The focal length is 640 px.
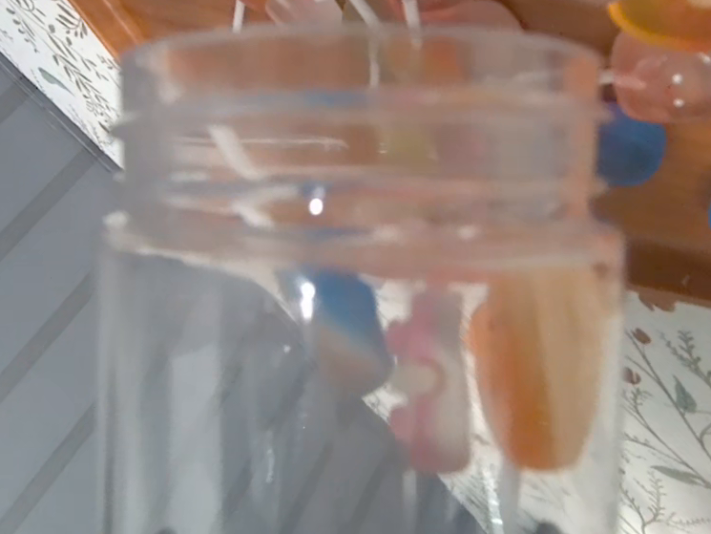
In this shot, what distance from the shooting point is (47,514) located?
0.426 metres

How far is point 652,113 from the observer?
0.138 metres

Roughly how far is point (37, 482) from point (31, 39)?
0.259m

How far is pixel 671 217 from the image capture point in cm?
16.4

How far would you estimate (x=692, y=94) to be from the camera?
129 millimetres

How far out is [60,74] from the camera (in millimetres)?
358

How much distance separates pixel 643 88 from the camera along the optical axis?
0.134 meters

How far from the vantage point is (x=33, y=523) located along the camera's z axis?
422 millimetres

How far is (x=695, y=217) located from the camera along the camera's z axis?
16.0cm

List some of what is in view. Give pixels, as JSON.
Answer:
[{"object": "clear jar", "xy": [365, 417]}]

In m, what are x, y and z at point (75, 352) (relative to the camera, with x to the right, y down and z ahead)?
(-0.186, 0.051, 0.433)

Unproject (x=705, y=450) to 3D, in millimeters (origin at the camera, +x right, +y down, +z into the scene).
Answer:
(137, 65, 261)
